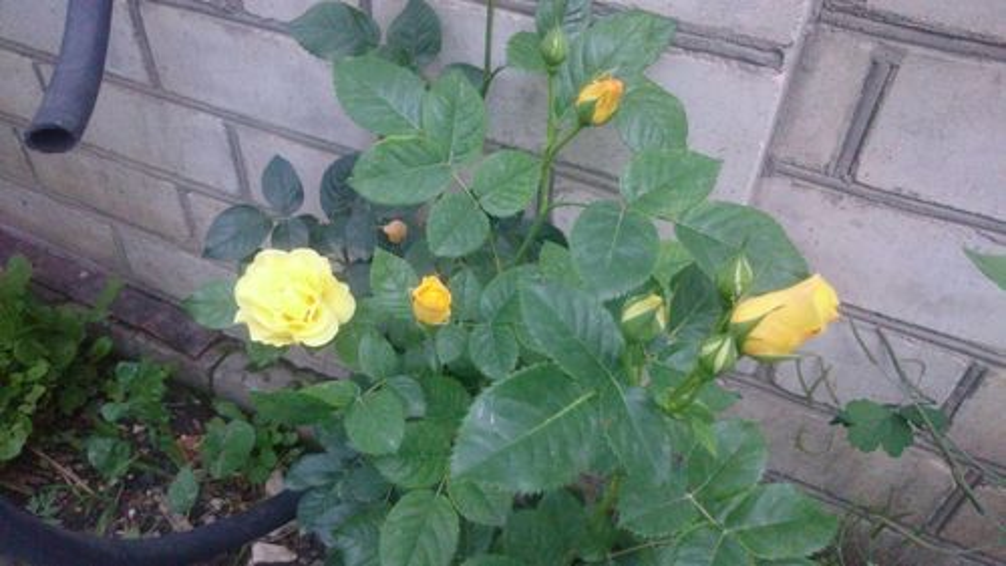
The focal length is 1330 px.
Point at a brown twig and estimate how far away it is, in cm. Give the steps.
Position in the image: (65, 472)
Edge pixels: (31, 448), (95, 496)
Size in pixels = sqrt((95 - 31)**2 + (496 - 448)**2) = 80 px
Real size ~ 6.8 cm
Distance from the camera = focal length * real size / size in pixels = 1330 * 6.8 / 80 = 113.0 cm
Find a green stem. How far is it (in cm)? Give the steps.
Position in the image: (544, 190)
Edge pixels: (518, 262), (574, 127)
Size in pixels = sqrt((574 - 518)**2 + (262 - 127)**2) = 146 px
Real size ~ 7.9 cm
Distance from the camera = focal length * real size / size in pixels = 1330 * 7.9 / 146 = 72.0 cm
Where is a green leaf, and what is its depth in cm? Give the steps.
Position in the image: (528, 432)
Edge pixels: (451, 470), (594, 395)
Size in pixels = sqrt((594 - 451)**2 + (470 - 395)**2) = 161 px
Real size ~ 7.3 cm
Distance from the camera = focal length * real size / size in pixels = 1330 * 7.3 / 161 = 60.3 cm
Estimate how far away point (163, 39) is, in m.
0.971
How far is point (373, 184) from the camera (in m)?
0.704
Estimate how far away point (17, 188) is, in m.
1.228
